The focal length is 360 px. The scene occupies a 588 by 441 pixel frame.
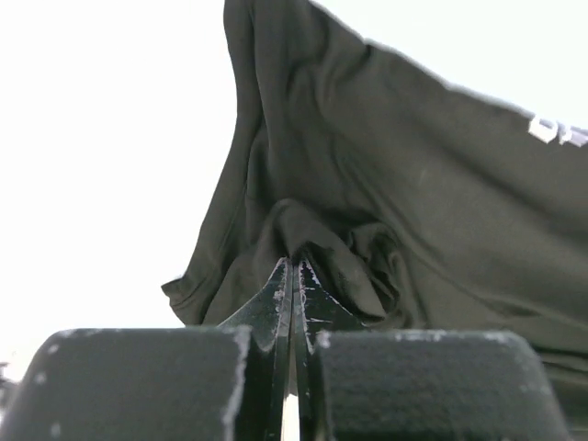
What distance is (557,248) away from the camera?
0.660 ft

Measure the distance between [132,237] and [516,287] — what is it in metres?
0.26

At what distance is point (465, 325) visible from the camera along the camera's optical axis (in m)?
0.23

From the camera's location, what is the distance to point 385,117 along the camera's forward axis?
0.18 m

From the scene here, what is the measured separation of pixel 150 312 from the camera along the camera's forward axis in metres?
0.29

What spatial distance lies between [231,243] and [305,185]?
0.07 m

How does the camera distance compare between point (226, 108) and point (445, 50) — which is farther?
point (226, 108)

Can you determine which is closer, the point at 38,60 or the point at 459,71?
the point at 459,71

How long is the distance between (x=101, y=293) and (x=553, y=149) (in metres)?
0.33

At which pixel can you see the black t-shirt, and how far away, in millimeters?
(412, 184), 197 millimeters

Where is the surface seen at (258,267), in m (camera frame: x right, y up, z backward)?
(-0.023, -0.030, -0.225)

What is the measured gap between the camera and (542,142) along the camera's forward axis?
0.18 meters

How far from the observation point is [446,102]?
0.18 metres

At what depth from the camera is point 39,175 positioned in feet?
0.82

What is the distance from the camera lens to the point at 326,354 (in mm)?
34

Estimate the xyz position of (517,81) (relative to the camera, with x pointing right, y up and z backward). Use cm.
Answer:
(11.2, 7.0, -17.6)

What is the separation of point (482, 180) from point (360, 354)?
19.1 cm

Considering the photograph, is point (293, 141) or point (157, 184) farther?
point (157, 184)

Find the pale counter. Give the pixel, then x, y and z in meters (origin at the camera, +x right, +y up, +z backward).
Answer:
(101, 138), at (-0.125, 0.053, -0.229)
